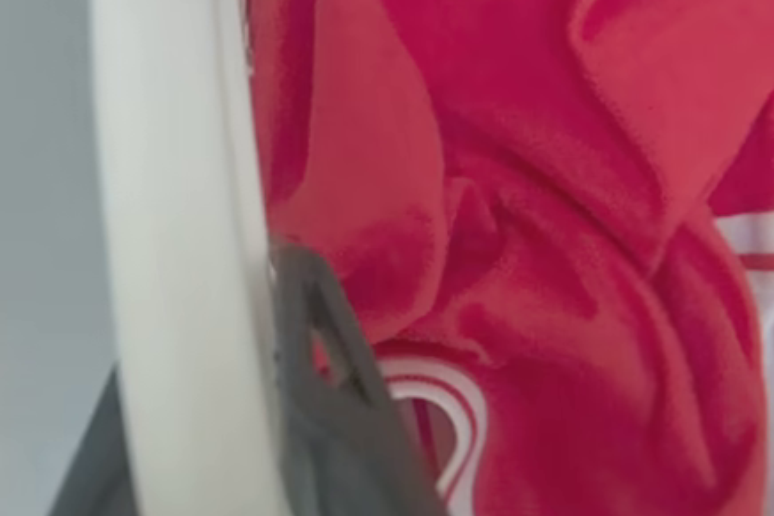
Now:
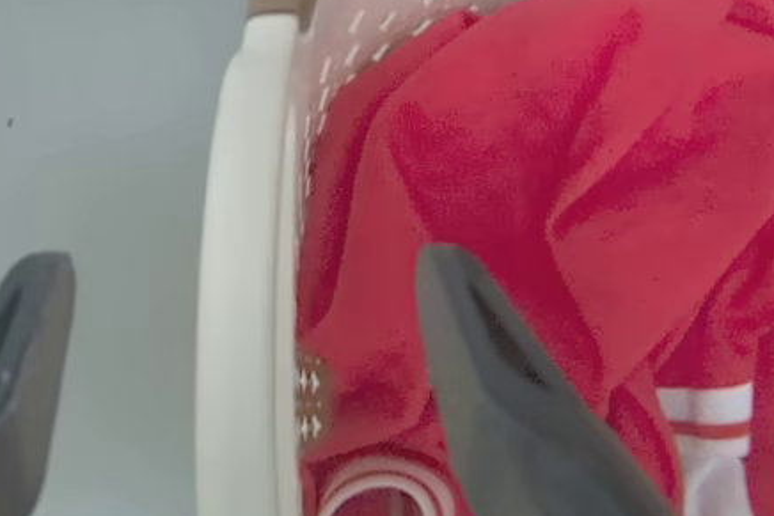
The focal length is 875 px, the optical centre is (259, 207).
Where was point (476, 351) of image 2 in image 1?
on the gripper
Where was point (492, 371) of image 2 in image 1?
on the gripper
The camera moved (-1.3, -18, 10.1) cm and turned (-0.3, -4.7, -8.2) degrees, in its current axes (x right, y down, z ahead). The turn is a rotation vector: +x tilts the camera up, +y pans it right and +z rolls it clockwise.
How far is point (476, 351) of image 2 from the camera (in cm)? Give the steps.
Same point in image 1: it moves with the camera, so can't triangulate
Estimated depth ≈ 8.9 cm
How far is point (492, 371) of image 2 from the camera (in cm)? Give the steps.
Same point in image 1: it moves with the camera, so can't triangulate
Estimated depth ≈ 8.6 cm
